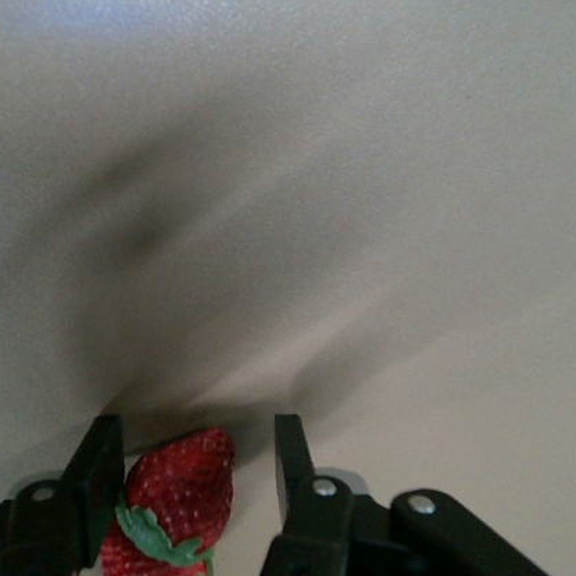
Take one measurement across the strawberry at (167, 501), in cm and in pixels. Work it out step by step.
True size ≈ 3.2 cm
Edges: (120, 501), (232, 501)
Size in the image = 232 - 120 = 112 px
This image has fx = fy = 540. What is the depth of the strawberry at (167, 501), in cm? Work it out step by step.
Depth = focal length * true size / size in the image = 540 * 3.2 / 112 = 15.4 cm
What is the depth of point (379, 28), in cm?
12.9
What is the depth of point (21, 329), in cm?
14.0
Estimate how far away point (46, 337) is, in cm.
14.2
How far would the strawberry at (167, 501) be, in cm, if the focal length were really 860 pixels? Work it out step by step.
Depth = focal length * true size / size in the image = 860 * 3.2 / 112 = 24.6 cm
